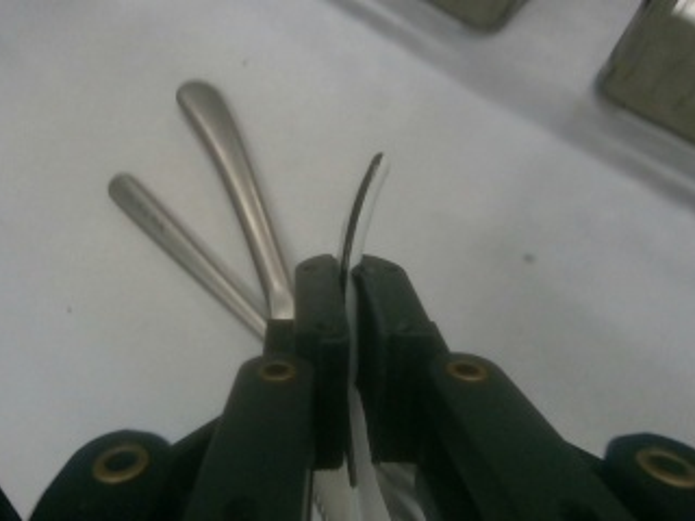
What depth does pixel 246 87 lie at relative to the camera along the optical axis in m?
0.207

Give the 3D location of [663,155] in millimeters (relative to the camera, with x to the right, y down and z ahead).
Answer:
(113, -38, 180)

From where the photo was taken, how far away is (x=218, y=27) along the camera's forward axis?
218mm

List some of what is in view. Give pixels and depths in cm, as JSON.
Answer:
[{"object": "knife handle", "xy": [237, 185], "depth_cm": 19.3}]

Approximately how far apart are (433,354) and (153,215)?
0.495ft

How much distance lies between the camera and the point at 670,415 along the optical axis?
0.516 ft

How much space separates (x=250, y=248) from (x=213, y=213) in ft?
0.077

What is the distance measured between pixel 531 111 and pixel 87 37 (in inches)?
8.30

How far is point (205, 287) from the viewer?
181 mm

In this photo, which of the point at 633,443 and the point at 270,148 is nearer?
the point at 633,443

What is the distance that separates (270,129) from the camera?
0.655ft

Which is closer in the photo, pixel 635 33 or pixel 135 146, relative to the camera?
pixel 635 33

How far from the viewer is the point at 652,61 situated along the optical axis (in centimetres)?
16.1

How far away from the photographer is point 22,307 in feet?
0.613

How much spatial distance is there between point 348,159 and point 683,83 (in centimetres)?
11.2

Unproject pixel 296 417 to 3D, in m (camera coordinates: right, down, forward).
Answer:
(-0.007, 0.021, 0.062)

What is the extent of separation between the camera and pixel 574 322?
167 mm

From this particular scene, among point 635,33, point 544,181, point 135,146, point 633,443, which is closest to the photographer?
point 633,443
